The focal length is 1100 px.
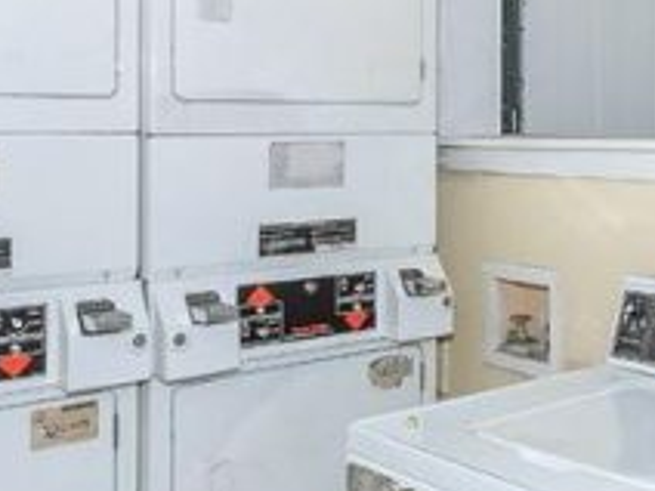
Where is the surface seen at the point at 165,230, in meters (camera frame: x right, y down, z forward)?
(-0.31, -0.04, 2.36)

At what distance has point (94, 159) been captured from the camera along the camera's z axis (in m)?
2.28

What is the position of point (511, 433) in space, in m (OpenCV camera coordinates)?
(0.30, 0.30, 1.79)

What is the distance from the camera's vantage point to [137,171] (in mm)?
2334

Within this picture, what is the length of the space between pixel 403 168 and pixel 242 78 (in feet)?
1.53

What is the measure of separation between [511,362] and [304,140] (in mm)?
756

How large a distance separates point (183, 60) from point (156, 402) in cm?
69

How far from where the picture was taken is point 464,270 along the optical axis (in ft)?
9.49

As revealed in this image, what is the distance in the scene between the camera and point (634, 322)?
83.6 inches

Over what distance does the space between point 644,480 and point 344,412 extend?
116 cm

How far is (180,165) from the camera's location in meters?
2.36

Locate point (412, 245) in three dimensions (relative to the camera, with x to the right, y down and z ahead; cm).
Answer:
(21, 0, 268)

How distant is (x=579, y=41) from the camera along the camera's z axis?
324 cm

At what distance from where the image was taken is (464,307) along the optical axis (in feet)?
9.49

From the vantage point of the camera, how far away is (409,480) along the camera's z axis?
1740 mm

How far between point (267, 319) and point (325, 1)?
70 centimetres

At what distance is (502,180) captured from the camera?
9.00ft

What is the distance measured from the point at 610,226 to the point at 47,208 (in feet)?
3.74
